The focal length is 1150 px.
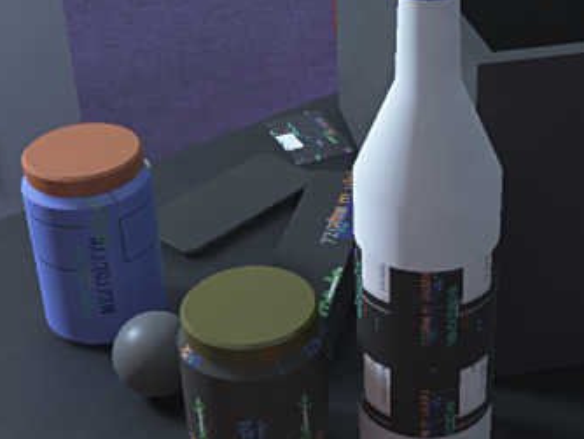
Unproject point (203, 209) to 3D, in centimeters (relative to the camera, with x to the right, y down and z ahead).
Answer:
(-6.8, -0.8, 90.2)

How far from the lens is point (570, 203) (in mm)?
664

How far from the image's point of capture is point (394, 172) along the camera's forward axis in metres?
0.55

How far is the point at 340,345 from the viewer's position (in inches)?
30.02

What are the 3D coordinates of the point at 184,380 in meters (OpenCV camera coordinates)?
(-0.059, 0.088, 0.641)

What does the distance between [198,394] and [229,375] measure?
0.03m

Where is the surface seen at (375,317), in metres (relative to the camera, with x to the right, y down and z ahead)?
(0.043, 0.051, 0.599)

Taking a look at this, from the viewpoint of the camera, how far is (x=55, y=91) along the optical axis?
7.277ft

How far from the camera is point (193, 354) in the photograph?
0.62 m

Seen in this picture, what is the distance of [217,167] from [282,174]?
0.209 feet

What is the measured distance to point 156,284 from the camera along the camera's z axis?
776 millimetres

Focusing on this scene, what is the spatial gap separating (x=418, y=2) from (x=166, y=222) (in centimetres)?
41.2

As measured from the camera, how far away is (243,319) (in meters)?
0.62

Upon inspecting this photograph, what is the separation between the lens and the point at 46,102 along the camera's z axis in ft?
7.27

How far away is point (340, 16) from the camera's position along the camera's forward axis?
39.03 inches
